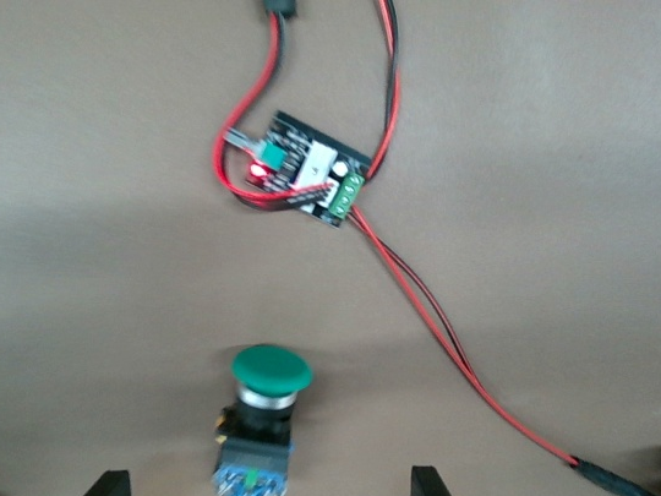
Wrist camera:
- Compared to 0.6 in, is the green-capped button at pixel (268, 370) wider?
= yes
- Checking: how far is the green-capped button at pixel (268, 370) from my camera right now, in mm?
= 224
